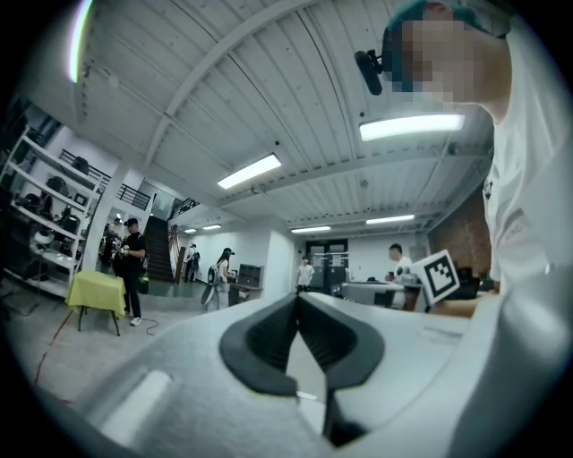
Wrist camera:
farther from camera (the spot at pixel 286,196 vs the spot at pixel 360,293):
spot at pixel 286,196
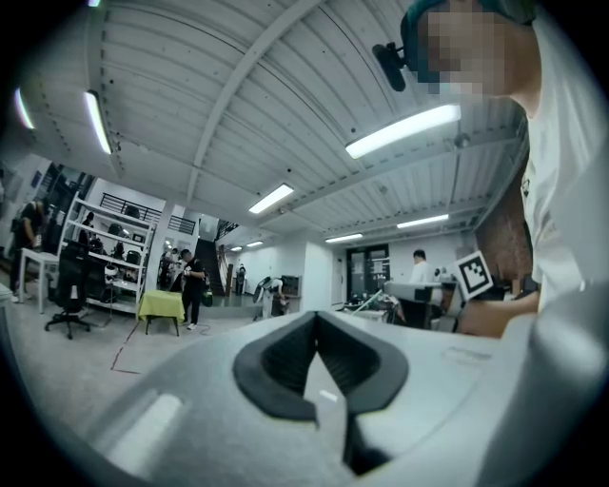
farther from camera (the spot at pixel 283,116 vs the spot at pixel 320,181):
spot at pixel 320,181
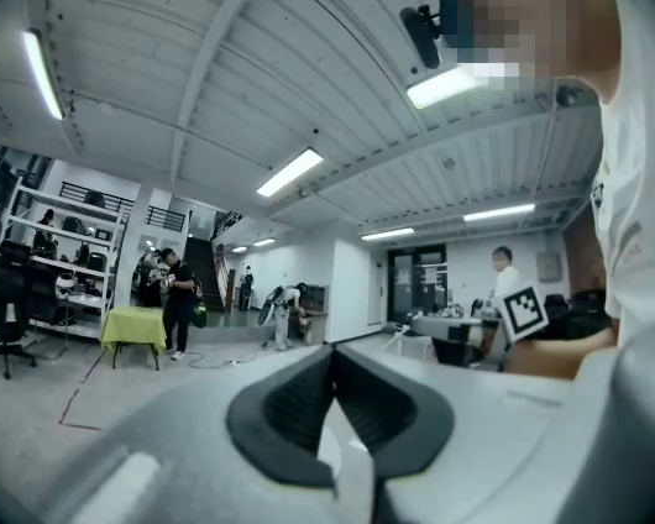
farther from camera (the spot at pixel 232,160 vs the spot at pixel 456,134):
spot at pixel 232,160
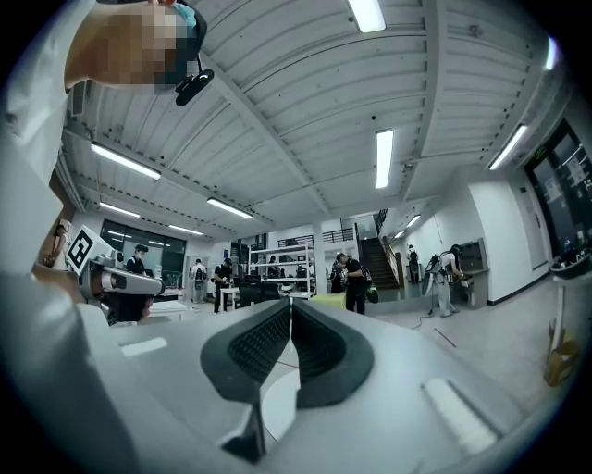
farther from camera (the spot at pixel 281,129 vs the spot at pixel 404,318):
spot at pixel 404,318
